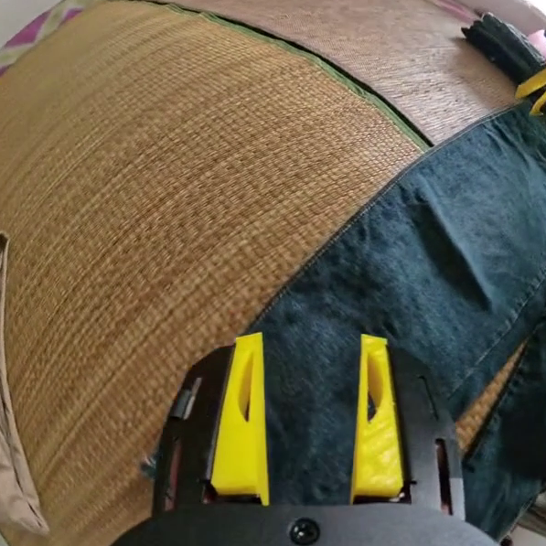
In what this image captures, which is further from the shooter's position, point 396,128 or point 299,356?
point 396,128

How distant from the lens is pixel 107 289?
24.4 centimetres

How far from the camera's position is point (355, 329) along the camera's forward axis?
0.699 feet

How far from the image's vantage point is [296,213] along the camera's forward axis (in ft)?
0.850

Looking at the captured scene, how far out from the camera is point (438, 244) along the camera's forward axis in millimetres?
236

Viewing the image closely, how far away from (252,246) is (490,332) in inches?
10.63

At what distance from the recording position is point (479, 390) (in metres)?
0.198

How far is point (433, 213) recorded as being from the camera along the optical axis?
24.7 centimetres

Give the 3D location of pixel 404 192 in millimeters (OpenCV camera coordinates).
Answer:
(136, -93, 252)

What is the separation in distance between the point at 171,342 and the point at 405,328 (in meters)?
0.216

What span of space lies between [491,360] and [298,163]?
11.95 inches

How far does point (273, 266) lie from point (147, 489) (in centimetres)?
26.3

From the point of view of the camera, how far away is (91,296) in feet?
0.795

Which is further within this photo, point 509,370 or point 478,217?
point 478,217

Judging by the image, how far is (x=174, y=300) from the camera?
0.238 m

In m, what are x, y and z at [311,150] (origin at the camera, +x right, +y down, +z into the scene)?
(0.039, -0.142, 0.283)

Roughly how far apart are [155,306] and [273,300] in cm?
11.3

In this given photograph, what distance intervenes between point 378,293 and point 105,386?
0.927ft

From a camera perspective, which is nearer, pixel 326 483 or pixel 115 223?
pixel 326 483

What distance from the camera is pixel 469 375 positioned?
0.194 meters

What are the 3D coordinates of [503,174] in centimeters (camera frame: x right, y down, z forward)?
(34.6, -18.2, 29.4)
